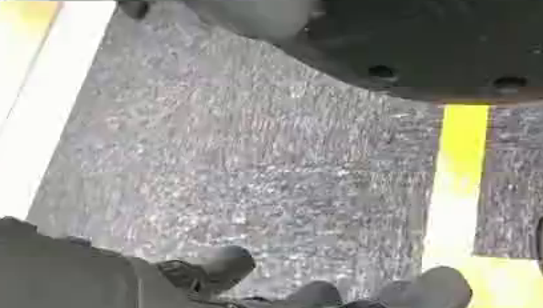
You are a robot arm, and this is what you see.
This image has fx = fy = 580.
For this image, is the surface at [135, 64] less than 0.8 metres away from the camera?

No.

Between the surface at [277, 212] and the surface at [527, 284], which is at greater depth?

The surface at [277, 212].

Please determine how far apart the surface at [277, 212] and the surface at [527, 284] are. In metres, please. Round it.

0.32 metres.

the depth at the surface at [159, 124] (metres)? Round it.

0.96 metres.

